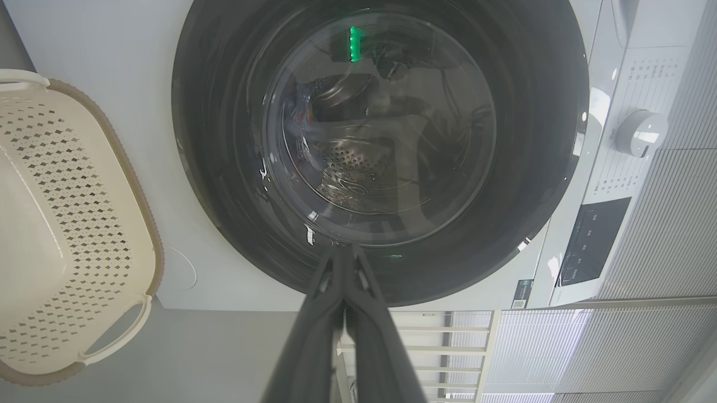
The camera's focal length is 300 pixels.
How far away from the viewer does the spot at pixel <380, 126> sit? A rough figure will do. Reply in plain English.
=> The estimated depth of the spot at pixel <380, 126> from the camera is 39 cm.
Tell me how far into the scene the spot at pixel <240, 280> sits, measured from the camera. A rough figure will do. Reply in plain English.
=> The distance between the lens and the spot at pixel <240, 280> is 50 cm.
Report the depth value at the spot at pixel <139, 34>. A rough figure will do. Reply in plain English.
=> The camera sees the spot at pixel <139, 34> at a depth of 33 cm.
